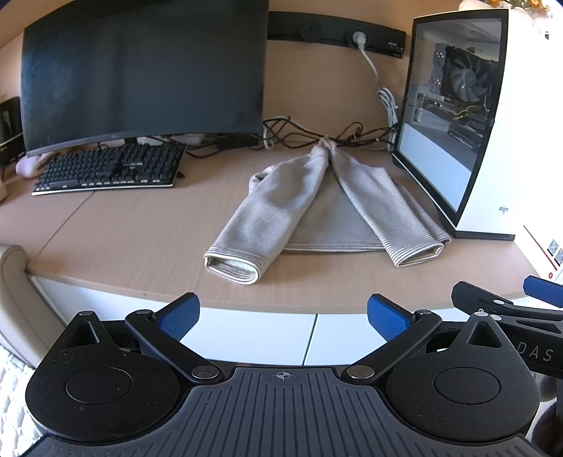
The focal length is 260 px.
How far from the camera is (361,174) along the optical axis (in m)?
0.521

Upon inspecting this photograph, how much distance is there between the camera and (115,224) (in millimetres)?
372

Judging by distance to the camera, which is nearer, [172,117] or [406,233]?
[406,233]

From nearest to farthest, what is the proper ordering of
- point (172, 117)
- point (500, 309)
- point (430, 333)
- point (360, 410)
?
point (360, 410), point (430, 333), point (500, 309), point (172, 117)

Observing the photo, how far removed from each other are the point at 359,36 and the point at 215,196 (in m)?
0.508

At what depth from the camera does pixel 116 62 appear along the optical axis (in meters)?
0.386

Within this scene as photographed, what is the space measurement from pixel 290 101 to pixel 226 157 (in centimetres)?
23.3

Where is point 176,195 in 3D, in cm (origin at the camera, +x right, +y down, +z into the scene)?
(-19.3, -6.5, 44.9)

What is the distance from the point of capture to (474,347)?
60 mm

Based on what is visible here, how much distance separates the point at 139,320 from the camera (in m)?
0.083

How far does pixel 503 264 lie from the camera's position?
13.54 inches

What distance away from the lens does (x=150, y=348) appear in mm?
69

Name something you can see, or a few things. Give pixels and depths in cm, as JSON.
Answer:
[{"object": "grey striped garment", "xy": [316, 211], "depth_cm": 42.0}, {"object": "wooden desk", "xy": [123, 239], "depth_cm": 34.7}, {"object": "dark curved monitor", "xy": [141, 70], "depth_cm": 40.6}, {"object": "white PC case", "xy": [493, 122], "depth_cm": 26.2}]

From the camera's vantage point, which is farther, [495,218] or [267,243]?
[495,218]

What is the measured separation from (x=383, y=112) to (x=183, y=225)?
0.608 metres

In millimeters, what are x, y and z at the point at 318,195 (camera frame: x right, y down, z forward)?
(63, -63, 455)

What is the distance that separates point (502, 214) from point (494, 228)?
0.109ft

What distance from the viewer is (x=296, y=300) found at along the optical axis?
28.7 cm
